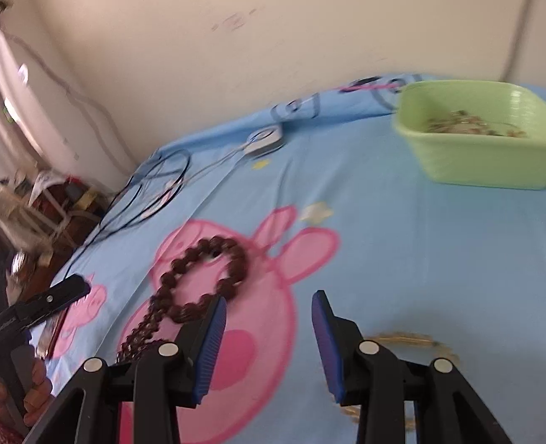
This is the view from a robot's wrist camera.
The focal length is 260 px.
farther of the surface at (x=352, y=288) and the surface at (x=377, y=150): The surface at (x=377, y=150)
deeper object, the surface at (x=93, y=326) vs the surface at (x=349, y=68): The surface at (x=349, y=68)
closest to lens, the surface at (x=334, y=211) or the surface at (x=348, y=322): The surface at (x=348, y=322)
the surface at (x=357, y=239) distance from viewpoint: 185 millimetres
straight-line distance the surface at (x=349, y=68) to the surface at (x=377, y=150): 159 millimetres
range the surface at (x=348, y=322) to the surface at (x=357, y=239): 103 millimetres
